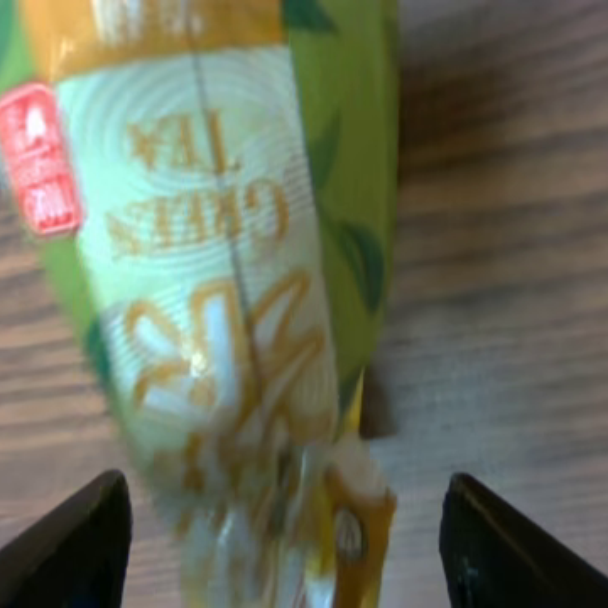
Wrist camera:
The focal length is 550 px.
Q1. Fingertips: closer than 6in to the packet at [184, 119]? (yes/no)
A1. Yes.

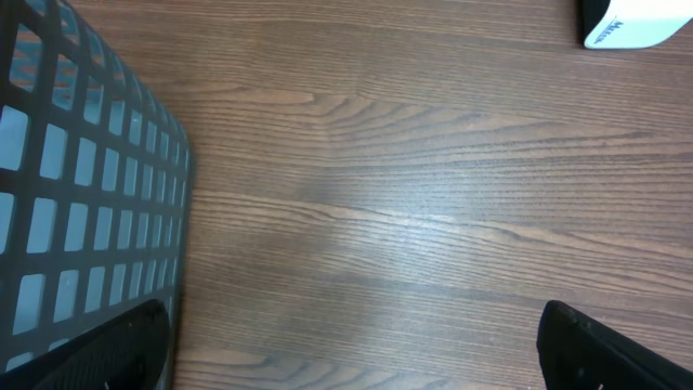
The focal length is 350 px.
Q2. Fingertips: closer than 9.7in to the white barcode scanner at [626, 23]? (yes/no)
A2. No.

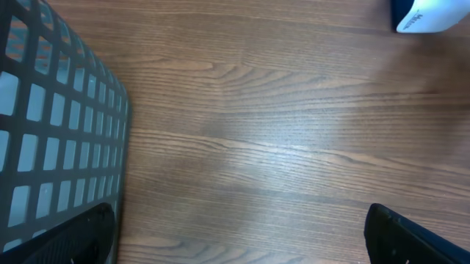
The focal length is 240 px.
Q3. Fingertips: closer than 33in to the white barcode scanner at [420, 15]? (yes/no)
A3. Yes.

